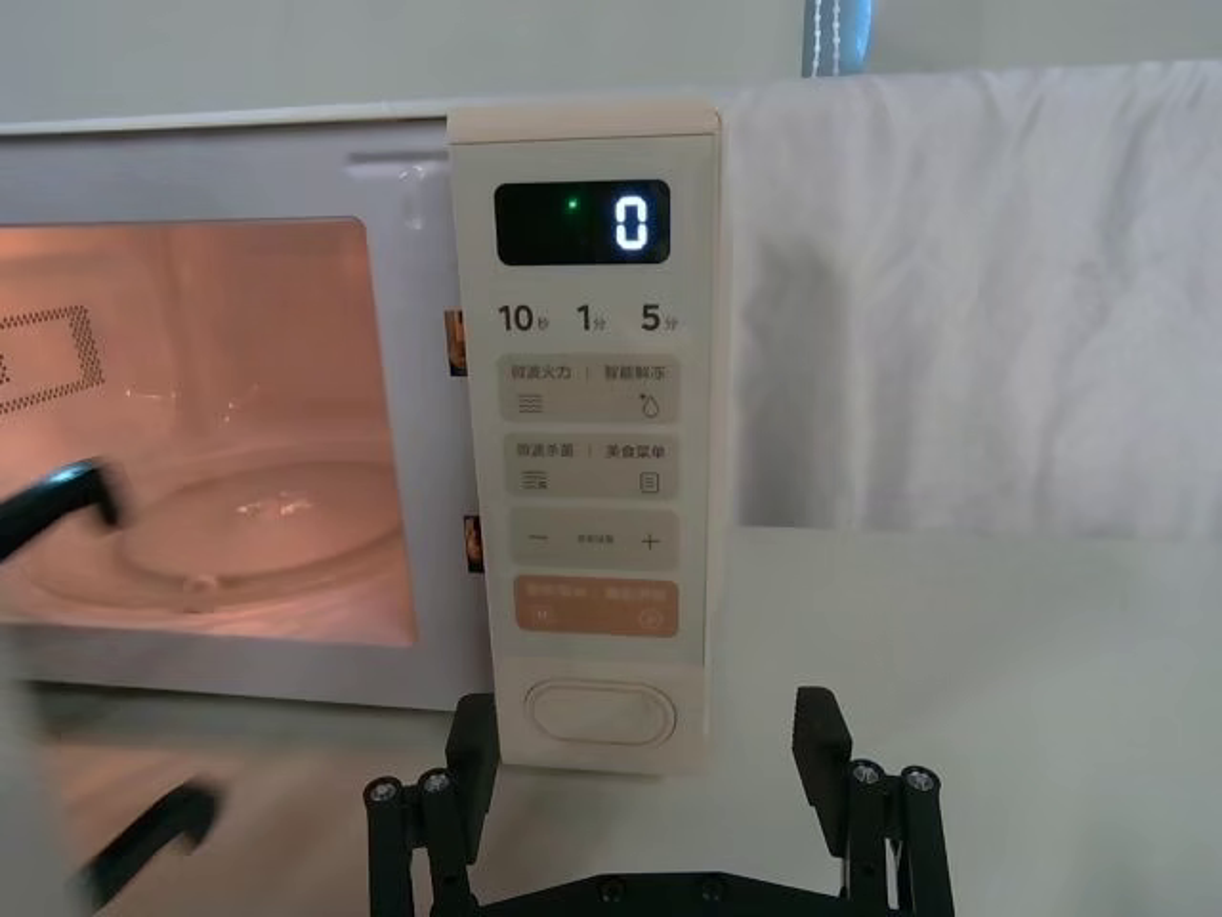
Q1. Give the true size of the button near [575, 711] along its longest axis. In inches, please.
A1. 2.2 in

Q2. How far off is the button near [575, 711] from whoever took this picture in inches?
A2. 11.2 in

